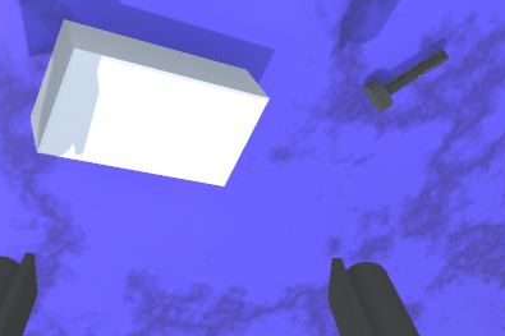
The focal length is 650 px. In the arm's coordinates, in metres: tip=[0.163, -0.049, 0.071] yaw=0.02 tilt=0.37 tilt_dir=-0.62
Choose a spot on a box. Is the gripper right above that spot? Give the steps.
Box: pixel (143, 106)
Going straight down, the gripper lands at: (134, 159)
Offset right in the image ~ 0.003 m
Offset up in the image ~ 0.019 m
Image right, in the arm's axes = (cos(yaw), sin(yaw)) = (cos(0.02), sin(0.02)) = (1.000, 0.020)
Image up, in the arm's axes = (-sin(yaw), cos(yaw)) = (-0.020, 1.000)
Move = offset right * image right + offset up * image up = 0.003 * (1.000, 0.020) + 0.019 * (-0.020, 1.000) = (0.003, 0.019) m
Goal = tip + move = (0.163, -0.049) + (0.003, 0.019) = (0.166, -0.030) m
Distance to move = sqrt(0.003**2 + 0.019**2) = 0.019 m
Lined up (within 0.02 m)? 0.019 < 0.02, so yes
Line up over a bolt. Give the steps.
Bolt: pixel (384, 91)
Going straight down, the gripper lands at: (134, 159)
Offset right in the image ~ 0.096 m
Offset up in the image ~ 0.003 m
Image right, in the arm's axes = (cos(yaw), sin(yaw)) = (cos(0.02), sin(0.02)) = (1.000, 0.020)
Image up, in the arm's axes = (-sin(yaw), cos(yaw)) = (-0.020, 1.000)
Move = offset right * image right + offset up * image up = 0.096 * (1.000, 0.020) + 0.003 * (-0.020, 1.000) = (0.096, 0.005) m
Goal = tip + move = (0.163, -0.049) + (0.096, 0.005) = (0.259, -0.044) m
Distance to move = sqrt(0.096**2 + 0.005**2) = 0.096 m
Already lined up (within 0.02 m)? 0.096 >= 0.02, so no
